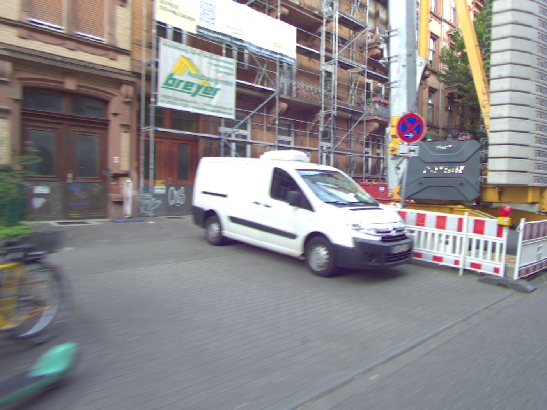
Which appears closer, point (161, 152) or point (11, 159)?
point (11, 159)

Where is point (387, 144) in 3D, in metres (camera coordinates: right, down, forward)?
(3.17, -1.61, 10.61)

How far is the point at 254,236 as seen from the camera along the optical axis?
7627 mm

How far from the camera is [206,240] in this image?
29.8 ft

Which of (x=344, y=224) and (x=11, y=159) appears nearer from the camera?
(x=344, y=224)

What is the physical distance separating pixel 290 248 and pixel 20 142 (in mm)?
8330

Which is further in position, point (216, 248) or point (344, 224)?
point (216, 248)

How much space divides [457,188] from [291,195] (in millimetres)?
4844

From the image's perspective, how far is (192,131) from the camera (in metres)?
14.0

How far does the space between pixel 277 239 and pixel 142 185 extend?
21.9 feet

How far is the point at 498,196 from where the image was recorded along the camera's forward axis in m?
8.98

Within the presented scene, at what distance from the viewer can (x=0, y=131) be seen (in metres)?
9.93

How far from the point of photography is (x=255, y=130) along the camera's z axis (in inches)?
609

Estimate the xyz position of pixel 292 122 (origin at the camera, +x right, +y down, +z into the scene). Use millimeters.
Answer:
(847, -3543, 17161)

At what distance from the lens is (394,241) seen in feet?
20.2

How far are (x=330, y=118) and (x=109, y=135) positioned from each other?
10.3 metres

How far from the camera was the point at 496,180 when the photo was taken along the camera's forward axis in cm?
812

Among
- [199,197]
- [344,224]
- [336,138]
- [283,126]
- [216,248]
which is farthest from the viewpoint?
[336,138]

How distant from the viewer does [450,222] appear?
23.3 feet

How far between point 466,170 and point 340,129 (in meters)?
10.5

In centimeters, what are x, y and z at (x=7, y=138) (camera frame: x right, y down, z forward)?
(-682, -165, 1003)

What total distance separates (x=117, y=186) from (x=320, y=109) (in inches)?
353

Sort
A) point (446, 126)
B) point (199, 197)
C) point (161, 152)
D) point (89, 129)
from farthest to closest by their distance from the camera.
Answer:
point (446, 126) → point (161, 152) → point (89, 129) → point (199, 197)
